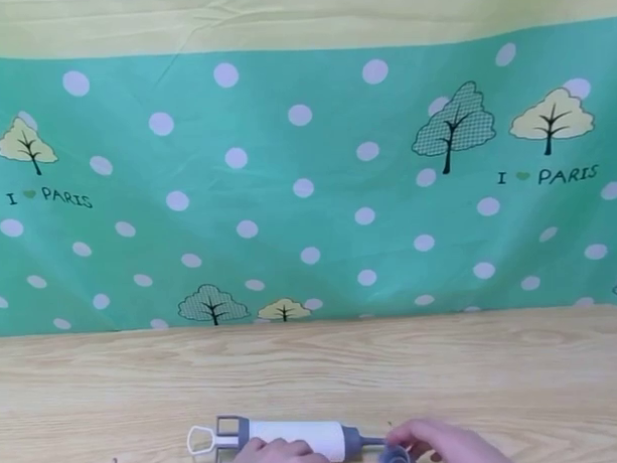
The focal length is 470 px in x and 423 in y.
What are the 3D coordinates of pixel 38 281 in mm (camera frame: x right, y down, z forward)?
(-376, 77, 602)

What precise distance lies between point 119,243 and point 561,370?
58.6 cm

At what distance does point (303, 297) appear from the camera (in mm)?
672

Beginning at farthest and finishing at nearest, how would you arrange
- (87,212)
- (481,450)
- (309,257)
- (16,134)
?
1. (309,257)
2. (87,212)
3. (16,134)
4. (481,450)

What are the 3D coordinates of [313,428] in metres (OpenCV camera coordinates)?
(0.004, 0.230, 0.500)

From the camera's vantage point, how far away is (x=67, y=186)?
540 millimetres

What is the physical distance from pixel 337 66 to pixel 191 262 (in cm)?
31.6

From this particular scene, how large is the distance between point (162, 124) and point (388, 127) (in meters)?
0.257

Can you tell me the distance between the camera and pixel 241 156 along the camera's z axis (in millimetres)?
544

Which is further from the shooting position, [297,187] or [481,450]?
[297,187]

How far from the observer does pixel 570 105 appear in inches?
22.95

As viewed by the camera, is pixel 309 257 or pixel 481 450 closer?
pixel 481 450

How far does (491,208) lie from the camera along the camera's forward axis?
652 millimetres

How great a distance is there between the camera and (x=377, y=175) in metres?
0.602

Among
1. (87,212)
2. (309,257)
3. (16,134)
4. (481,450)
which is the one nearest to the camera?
(481,450)

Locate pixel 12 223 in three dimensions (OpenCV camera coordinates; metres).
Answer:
(-0.374, -0.012, 0.543)

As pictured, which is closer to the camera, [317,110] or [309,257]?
[317,110]

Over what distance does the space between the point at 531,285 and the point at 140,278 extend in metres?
0.557

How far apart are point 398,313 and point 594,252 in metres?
0.273

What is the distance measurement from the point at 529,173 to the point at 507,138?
54mm

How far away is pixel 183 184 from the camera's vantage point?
0.538 meters

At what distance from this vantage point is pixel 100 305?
26.00 inches

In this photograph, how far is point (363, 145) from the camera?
1.872ft
